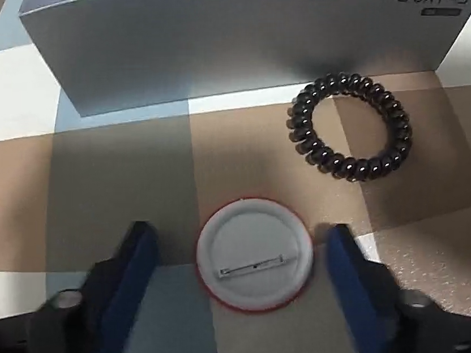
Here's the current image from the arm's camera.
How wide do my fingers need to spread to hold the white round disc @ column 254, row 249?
~1.6 inches.

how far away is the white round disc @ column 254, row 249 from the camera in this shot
~4.7 inches.

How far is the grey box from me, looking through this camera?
~4.3 inches.

